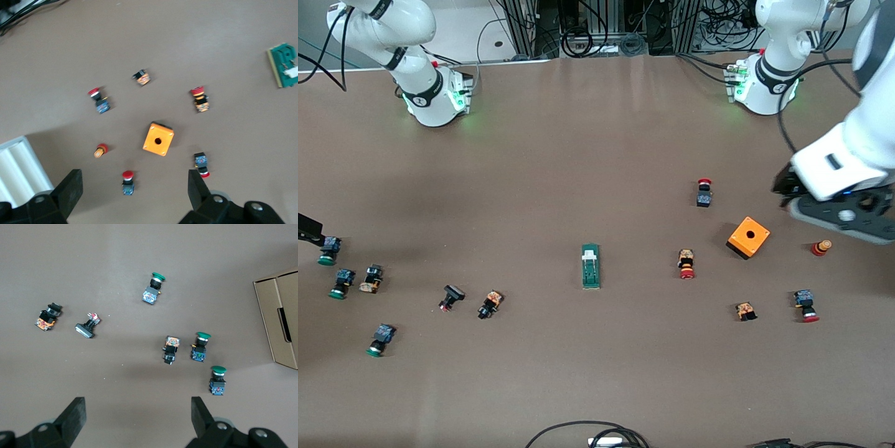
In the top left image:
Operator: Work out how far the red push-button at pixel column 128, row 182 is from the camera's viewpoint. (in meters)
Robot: 0.624 m.
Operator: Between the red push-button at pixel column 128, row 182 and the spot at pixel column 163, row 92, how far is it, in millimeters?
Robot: 332 mm.
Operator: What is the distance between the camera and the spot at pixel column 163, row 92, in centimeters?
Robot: 57.5 cm.
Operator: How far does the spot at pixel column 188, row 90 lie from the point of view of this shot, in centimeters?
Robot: 56.9 cm.
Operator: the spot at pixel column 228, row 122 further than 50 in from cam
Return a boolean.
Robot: False
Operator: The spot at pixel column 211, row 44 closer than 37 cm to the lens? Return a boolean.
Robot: False
